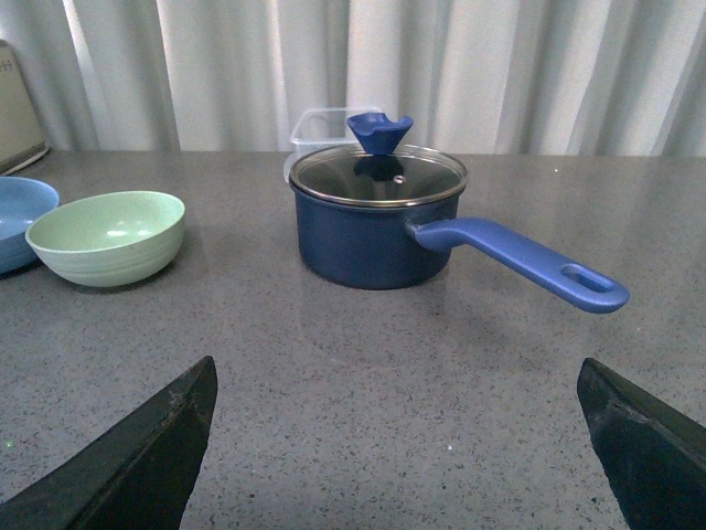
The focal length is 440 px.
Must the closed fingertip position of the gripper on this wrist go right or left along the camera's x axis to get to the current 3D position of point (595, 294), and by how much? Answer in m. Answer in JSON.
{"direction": "right", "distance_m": 0.122}

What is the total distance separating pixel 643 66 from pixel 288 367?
0.789 metres

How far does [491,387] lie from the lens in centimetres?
30.5

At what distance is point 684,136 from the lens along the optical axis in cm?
78.3

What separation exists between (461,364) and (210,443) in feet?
0.590

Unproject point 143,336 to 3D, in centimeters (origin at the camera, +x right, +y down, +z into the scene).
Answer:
(-16.9, 5.3, 35.3)

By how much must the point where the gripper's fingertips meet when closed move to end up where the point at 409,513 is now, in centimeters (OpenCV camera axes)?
(2.2, 10.5, 12.8)

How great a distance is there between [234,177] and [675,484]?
0.678 meters

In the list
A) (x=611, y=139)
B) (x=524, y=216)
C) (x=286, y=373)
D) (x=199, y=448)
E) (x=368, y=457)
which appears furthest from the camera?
(x=611, y=139)

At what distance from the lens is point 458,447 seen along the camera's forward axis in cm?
26.2

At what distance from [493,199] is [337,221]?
0.310 metres

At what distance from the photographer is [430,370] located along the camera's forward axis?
318mm

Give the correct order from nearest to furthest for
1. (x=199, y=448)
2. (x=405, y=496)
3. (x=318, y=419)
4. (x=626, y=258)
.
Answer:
(x=199, y=448) → (x=405, y=496) → (x=318, y=419) → (x=626, y=258)

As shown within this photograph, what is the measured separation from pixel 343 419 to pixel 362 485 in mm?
47

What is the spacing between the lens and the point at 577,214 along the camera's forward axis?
559 millimetres

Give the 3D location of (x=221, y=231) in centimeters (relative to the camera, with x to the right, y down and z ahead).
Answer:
(-15.5, -4.6, 51.4)

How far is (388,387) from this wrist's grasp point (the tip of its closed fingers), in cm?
21.3

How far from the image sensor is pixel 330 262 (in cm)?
40.8

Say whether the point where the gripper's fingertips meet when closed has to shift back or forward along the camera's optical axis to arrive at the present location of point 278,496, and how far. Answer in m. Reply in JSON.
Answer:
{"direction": "forward", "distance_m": 0.136}

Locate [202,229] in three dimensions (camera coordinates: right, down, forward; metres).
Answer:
(-0.179, -0.049, 0.520)

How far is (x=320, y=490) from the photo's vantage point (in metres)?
0.239

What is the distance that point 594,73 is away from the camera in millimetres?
710

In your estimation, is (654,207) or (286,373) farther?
(654,207)

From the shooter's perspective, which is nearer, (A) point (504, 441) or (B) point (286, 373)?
(A) point (504, 441)

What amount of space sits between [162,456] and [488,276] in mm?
390

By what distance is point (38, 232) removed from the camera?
1.275 feet

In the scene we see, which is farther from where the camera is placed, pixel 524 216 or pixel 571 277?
pixel 524 216
